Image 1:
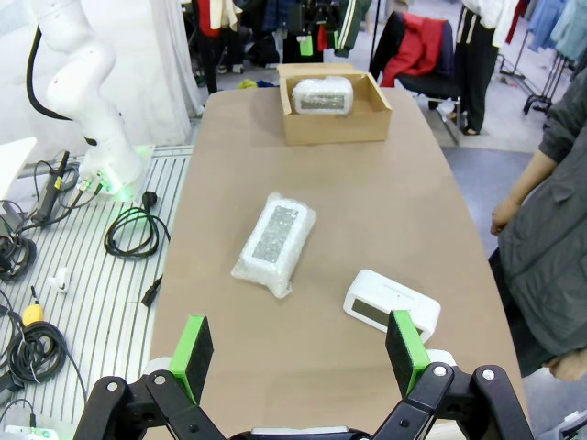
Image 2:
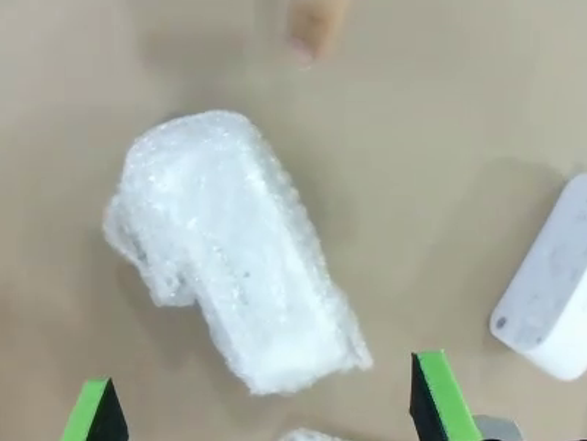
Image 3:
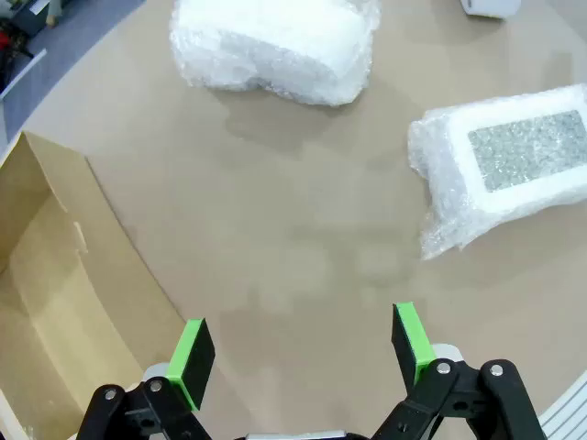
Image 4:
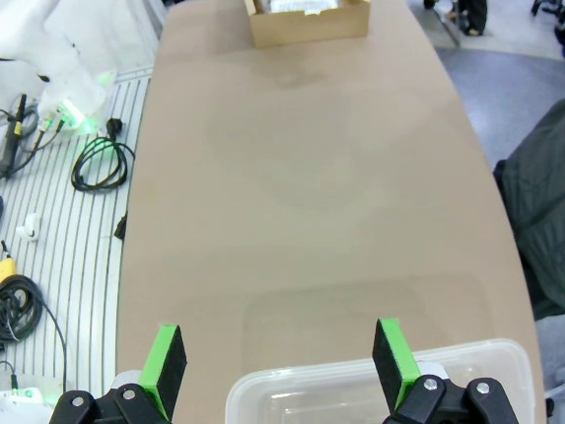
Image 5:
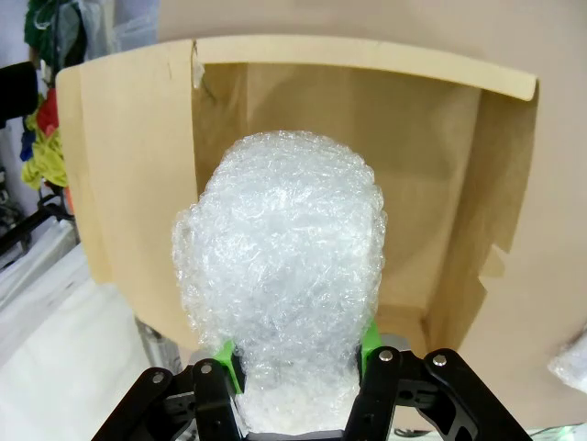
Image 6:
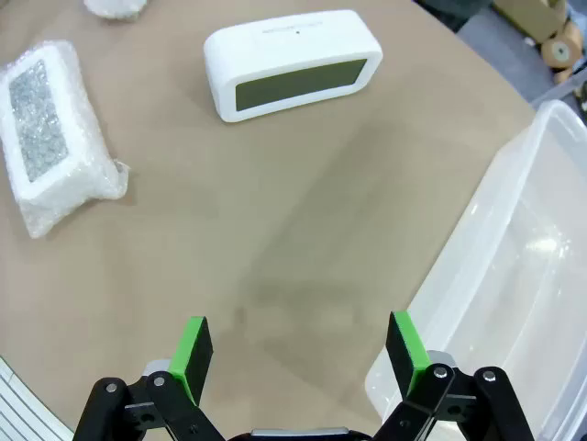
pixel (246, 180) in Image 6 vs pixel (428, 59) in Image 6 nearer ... Pixel (246, 180) in Image 6.
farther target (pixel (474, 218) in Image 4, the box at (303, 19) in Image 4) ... The box at (303, 19) in Image 4.
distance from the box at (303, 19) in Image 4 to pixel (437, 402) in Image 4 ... 708 mm.
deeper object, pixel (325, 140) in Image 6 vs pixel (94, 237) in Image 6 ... Pixel (325, 140) in Image 6.
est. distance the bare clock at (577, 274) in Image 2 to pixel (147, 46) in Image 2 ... 297 mm.
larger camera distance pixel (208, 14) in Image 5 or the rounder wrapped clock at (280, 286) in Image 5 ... Pixel (208, 14) in Image 5.
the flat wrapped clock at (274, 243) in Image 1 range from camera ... 527 mm.
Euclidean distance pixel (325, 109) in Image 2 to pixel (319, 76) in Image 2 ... 20 mm.
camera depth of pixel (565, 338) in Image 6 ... 258 mm.
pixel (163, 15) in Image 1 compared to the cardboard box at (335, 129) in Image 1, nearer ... The cardboard box at (335, 129) in Image 1.
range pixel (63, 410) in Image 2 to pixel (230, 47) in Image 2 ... 254 mm.
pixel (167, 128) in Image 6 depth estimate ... 267 mm.
